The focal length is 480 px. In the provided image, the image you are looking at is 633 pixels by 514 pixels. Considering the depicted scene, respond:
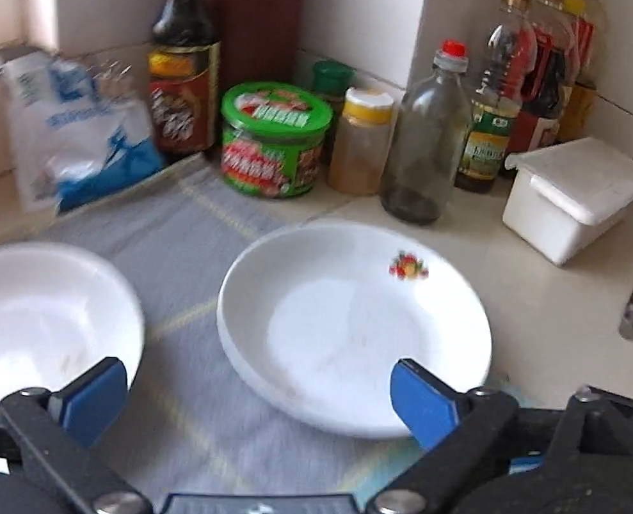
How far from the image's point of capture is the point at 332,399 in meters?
0.28

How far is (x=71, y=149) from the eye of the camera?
375mm

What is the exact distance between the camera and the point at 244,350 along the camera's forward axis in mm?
288

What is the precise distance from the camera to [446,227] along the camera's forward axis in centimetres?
46.5

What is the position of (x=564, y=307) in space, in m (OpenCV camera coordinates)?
(0.232, 0.047, 0.400)

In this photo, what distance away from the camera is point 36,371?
0.26 metres

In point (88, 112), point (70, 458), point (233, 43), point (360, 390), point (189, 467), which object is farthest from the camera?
point (233, 43)

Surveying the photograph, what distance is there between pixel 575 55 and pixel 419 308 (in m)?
0.44

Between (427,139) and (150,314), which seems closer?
(150,314)

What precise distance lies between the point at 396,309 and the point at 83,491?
0.31 metres

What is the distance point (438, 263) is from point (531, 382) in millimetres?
117

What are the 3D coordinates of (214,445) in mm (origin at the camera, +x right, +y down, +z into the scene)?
(-56, 107, 252)

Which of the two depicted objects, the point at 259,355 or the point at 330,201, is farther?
the point at 330,201

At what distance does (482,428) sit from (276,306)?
0.853ft

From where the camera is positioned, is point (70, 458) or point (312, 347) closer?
point (70, 458)

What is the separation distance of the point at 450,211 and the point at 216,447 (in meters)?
0.35

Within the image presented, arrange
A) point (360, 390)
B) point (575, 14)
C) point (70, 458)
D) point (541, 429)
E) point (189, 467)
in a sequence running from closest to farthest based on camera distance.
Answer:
point (70, 458)
point (541, 429)
point (189, 467)
point (360, 390)
point (575, 14)

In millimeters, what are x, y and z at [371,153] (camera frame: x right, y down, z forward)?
(55, -101, 458)

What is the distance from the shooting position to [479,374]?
282 mm

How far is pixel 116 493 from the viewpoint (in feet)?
0.20

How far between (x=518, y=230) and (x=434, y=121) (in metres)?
0.16

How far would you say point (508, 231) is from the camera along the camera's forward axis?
483mm

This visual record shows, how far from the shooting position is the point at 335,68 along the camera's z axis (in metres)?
0.46
